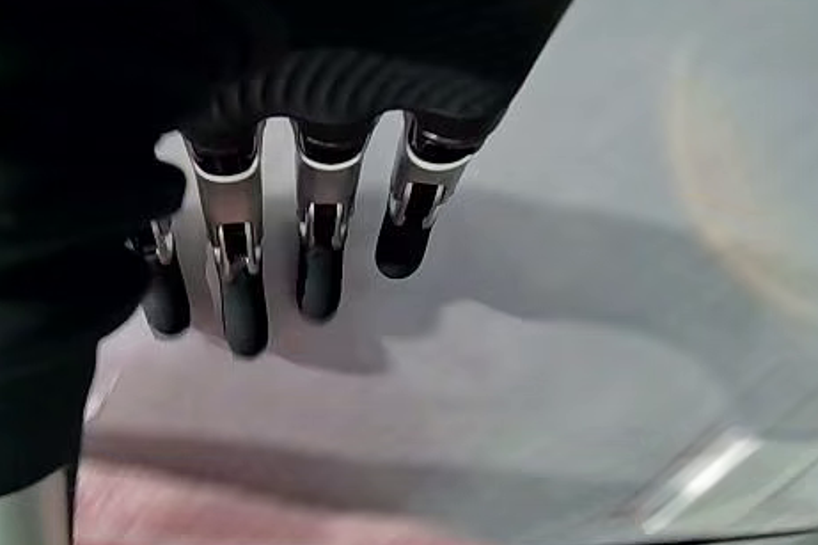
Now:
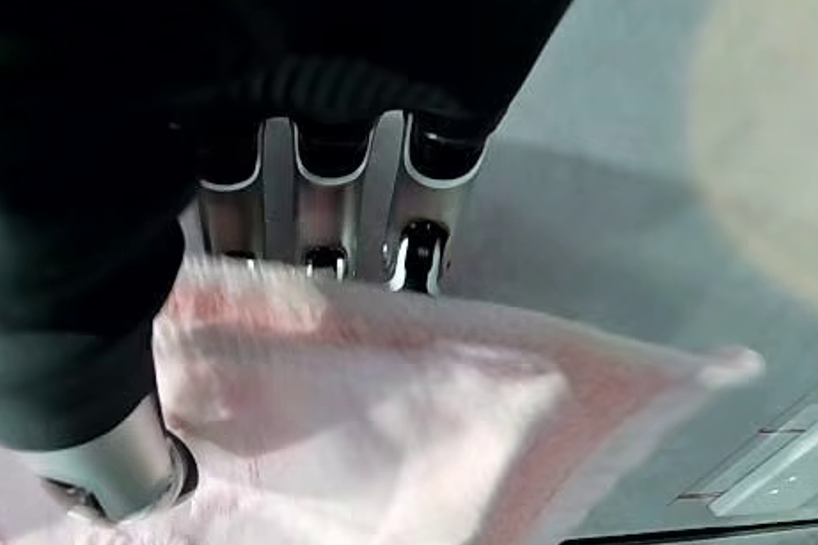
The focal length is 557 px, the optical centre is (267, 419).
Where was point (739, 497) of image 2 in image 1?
[674, 514]
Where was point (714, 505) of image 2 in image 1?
[651, 521]
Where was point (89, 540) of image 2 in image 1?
out of view
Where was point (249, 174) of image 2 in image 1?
on the gripper
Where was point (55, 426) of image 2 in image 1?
on the gripper
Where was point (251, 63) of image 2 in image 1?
on the gripper
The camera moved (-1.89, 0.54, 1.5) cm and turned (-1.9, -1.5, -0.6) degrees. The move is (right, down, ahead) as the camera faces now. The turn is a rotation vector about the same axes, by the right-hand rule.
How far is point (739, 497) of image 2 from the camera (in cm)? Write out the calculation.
Match in image 1: (674, 514)
Lens distortion: small
With the camera's turn undone = (674, 514) rotated by (1.9, 1.5, 0.6) degrees = (694, 501)
Parallax in x = 694 - 739 = -45 px
Pixels from centre = 694 - 267 = 427 px
Depth = (focal length × move right - pixels from centre × move ahead) / parallax = (557 × (-1.89) - 427 × 1.5) / (-45) = (-1052.73 - 640.5) / (-45) = -1693.23 / (-45) = 37.6 cm
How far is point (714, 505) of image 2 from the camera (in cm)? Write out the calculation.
Match in image 1: (651, 521)
Lens distortion: small
With the camera's turn undone = (651, 521) rotated by (1.9, 1.5, 0.6) degrees = (670, 508)
Parallax in x = 670 - 714 = -44 px
Pixels from centre = 670 - 267 = 403 px
Depth = (focal length × move right - pixels from centre × move ahead) / parallax = (557 × (-1.89) - 403 × 1.5) / (-44) = (-1052.73 - 604.5) / (-44) = -1657.23 / (-44) = 37.7 cm
